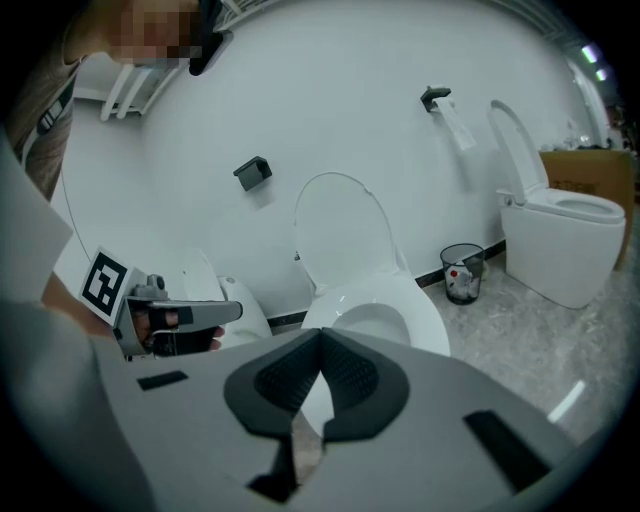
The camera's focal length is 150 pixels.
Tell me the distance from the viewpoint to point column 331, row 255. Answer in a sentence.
The distance from the camera to point column 331, row 255 is 55.1 cm.
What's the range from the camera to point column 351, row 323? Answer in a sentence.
Point column 351, row 323 is at a depth of 48.9 cm.
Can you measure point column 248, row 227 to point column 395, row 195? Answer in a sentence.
Point column 248, row 227 and point column 395, row 195 sit about 88.1 cm from each other.
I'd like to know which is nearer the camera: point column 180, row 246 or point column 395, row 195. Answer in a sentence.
Between point column 180, row 246 and point column 395, row 195, the one that comes first in depth is point column 395, row 195.
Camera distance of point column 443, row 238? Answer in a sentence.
Point column 443, row 238 is at a depth of 74.2 cm.
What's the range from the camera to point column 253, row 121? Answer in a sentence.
From where the picture was taken, point column 253, row 121 is about 67.4 cm away.
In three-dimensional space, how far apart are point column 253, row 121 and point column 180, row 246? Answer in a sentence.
Measured in 3D, the distance from point column 253, row 121 to point column 180, row 246 is 117.3 cm.
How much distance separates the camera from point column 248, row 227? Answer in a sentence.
The estimated depth of point column 248, row 227 from the camera is 90.2 cm.
